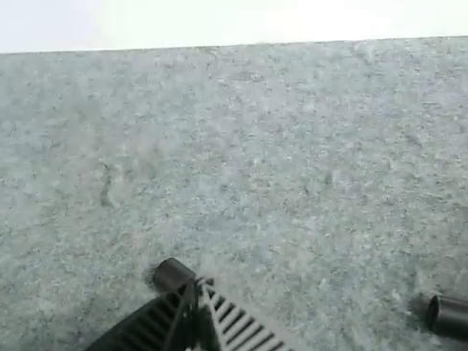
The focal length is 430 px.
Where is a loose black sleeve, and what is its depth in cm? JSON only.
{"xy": [172, 274], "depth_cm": 21.5}
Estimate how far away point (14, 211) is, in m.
0.270
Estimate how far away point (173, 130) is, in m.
0.322
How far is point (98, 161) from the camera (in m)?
0.301
